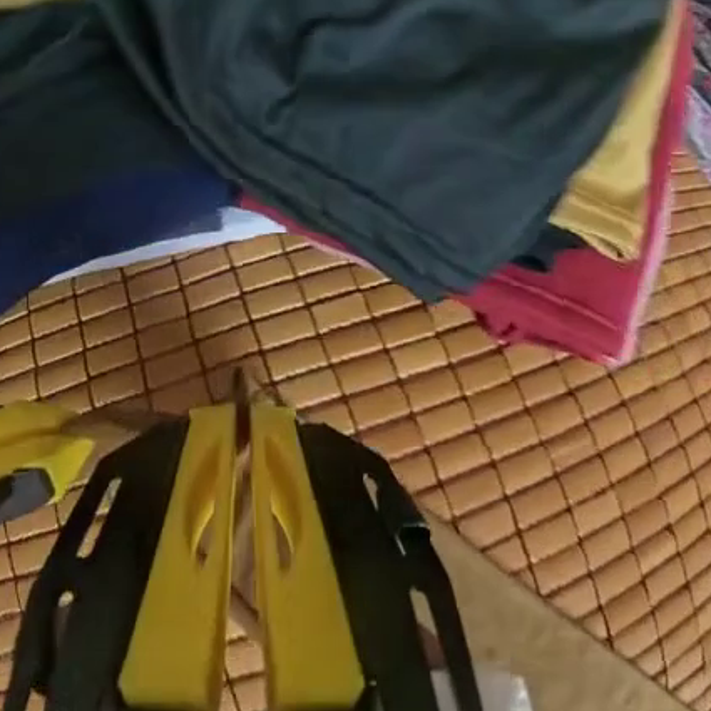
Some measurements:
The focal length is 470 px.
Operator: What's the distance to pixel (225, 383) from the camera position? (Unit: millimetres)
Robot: Roughly 271 mm.
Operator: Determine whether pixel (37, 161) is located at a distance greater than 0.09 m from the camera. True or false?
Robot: true
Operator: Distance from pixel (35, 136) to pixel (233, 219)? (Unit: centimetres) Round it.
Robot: Approximately 15 cm.
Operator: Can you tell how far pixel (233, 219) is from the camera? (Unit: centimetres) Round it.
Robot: Looks like 30 cm.
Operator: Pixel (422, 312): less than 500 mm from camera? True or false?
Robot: true
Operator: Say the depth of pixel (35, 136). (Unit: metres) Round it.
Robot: The depth is 0.15 m.
